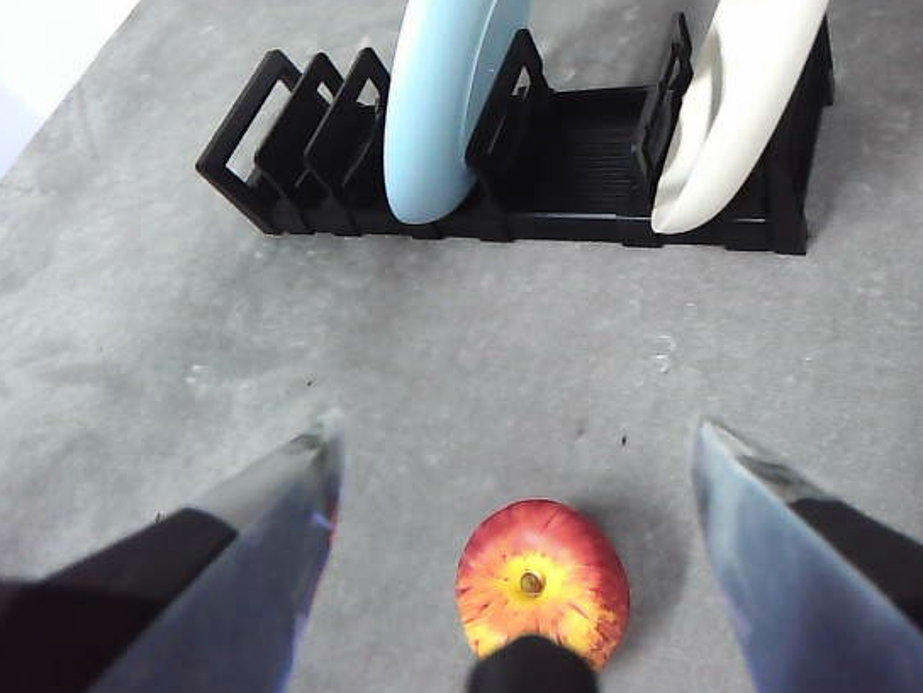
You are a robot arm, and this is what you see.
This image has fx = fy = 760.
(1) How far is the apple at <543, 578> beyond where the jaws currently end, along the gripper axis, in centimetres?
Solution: 12.6
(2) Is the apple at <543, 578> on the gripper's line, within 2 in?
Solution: no
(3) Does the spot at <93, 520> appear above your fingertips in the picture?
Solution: no
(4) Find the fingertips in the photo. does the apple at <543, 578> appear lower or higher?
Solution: lower
